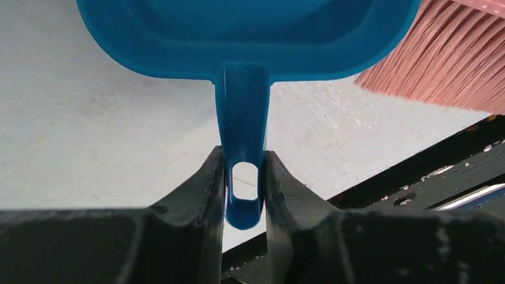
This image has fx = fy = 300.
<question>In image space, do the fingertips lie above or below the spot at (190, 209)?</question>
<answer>Above.</answer>
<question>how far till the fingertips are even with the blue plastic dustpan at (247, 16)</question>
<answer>About 0.036 m.</answer>
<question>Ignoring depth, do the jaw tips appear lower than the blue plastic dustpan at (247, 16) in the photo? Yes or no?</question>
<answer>Yes.</answer>
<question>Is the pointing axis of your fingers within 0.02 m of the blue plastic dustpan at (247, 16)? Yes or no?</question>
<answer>no</answer>
